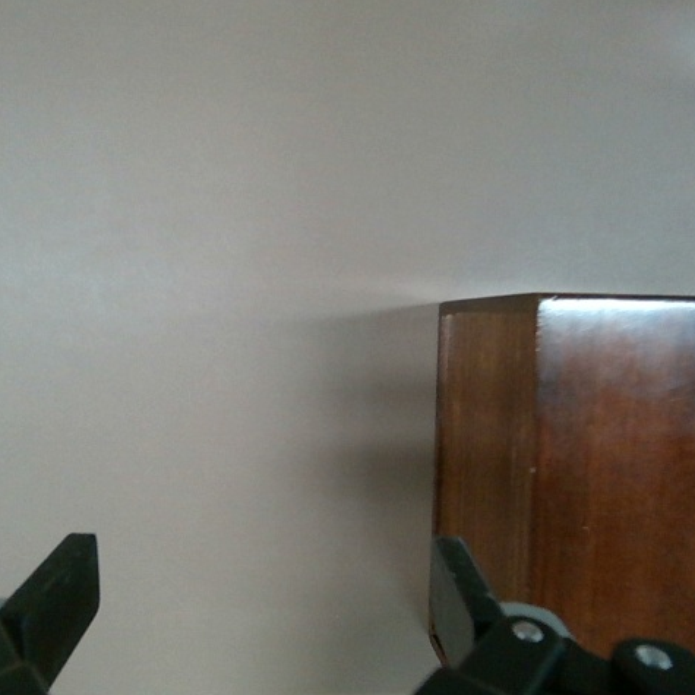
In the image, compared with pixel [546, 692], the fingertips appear higher.
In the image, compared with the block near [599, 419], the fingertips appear lower.
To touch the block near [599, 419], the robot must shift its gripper 20.2 centimeters to the right, 0.1 centimeters up and 20.0 centimeters forward.
